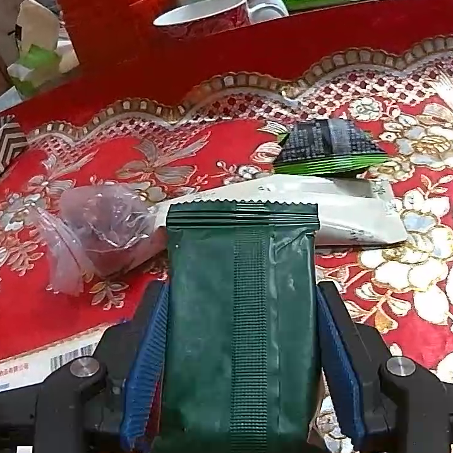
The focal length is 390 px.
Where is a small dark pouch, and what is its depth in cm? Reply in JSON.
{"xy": [326, 143], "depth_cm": 21.4}
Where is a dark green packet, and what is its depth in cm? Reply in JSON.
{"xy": [241, 339], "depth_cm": 10.1}
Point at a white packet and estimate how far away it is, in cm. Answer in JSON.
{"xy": [356, 215], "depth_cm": 19.6}
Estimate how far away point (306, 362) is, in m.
0.097
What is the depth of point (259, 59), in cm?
30.5
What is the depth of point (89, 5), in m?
0.351
